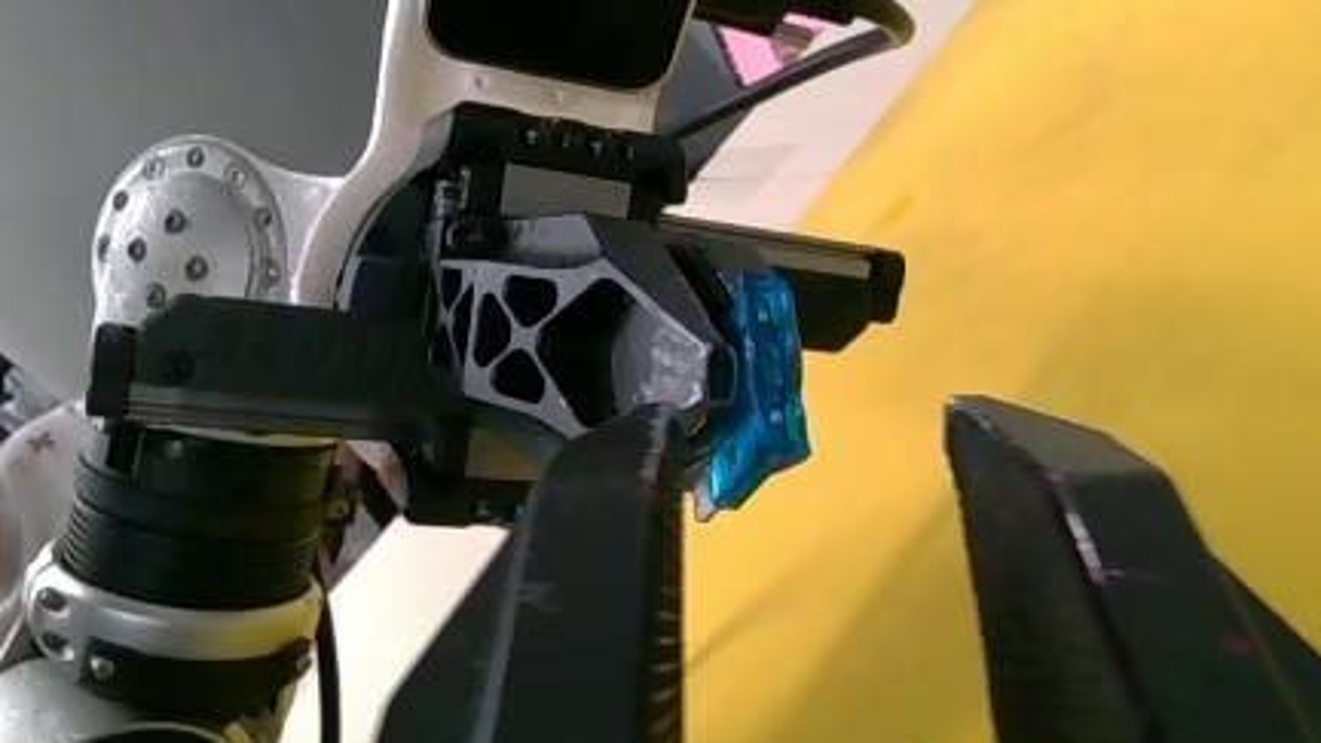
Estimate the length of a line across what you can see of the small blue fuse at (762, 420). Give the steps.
Actual size ≈ 2.0 cm
Edges: (748, 498), (788, 279)
Apparent size = √((788 - 748)² + (498 - 279)²) = 223 px
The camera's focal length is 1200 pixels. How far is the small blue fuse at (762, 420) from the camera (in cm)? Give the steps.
Distance = focal length · actual size / apparent size = 1200 · 2.0 / 223 = 10.8 cm
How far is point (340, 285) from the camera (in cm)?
18.6
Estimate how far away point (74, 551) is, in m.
0.263
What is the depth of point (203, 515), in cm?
26.2
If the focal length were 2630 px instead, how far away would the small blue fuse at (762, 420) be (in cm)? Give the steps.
Distance = focal length · actual size / apparent size = 2630 · 2.0 / 223 = 23.6 cm
